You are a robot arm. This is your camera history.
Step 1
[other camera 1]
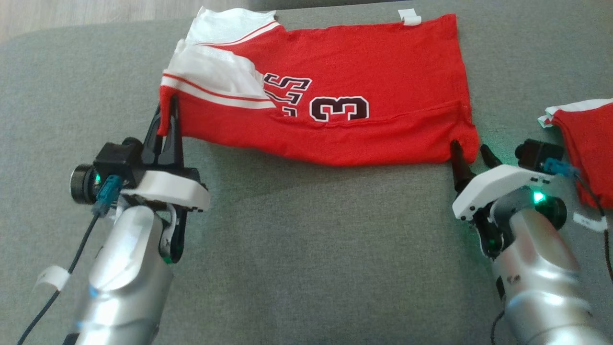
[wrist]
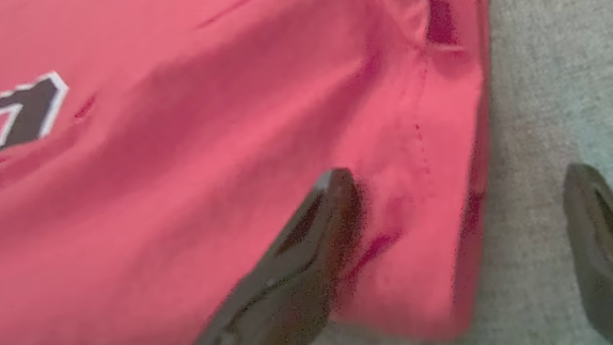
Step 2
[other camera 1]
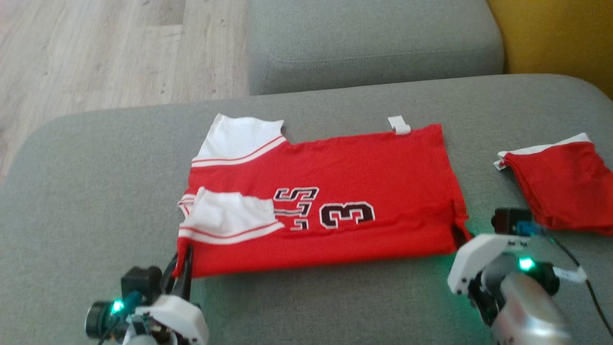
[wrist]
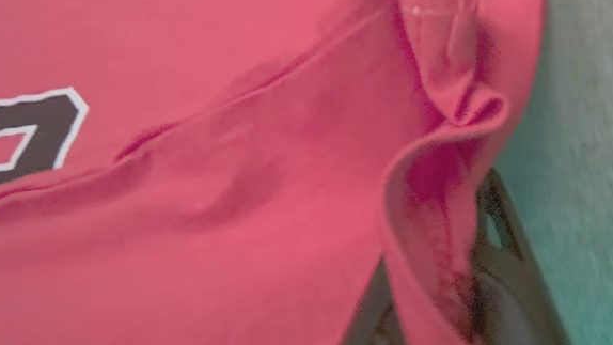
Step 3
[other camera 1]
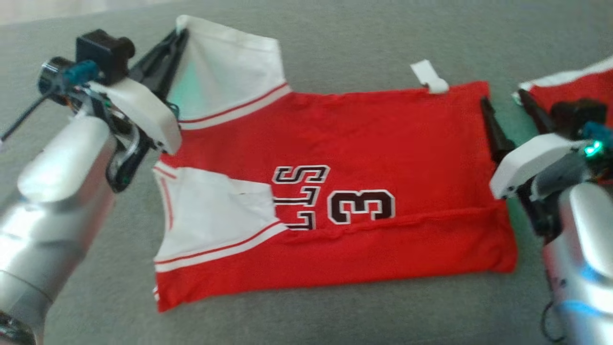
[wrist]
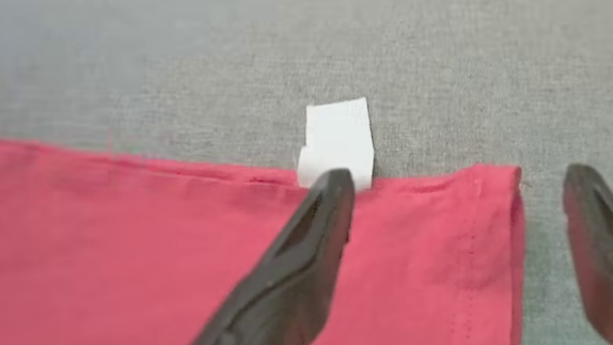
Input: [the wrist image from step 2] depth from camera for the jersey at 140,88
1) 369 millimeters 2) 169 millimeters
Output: 2) 169 millimeters
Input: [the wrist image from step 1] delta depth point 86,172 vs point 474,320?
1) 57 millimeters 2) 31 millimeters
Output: 1) 57 millimeters
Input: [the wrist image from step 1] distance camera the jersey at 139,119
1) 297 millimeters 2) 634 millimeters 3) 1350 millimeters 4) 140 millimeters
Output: 4) 140 millimeters
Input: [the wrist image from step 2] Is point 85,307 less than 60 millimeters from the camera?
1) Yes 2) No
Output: 2) No
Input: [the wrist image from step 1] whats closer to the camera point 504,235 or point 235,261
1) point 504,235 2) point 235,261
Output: 1) point 504,235
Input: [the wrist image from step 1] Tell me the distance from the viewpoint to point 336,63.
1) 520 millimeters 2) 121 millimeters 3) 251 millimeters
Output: 2) 121 millimeters
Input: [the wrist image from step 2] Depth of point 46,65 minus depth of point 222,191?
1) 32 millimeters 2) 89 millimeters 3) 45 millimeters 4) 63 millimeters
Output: 4) 63 millimeters
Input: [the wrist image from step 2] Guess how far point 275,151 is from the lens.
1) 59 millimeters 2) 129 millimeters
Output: 2) 129 millimeters
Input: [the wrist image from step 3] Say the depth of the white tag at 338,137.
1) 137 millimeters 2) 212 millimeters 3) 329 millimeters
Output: 2) 212 millimeters
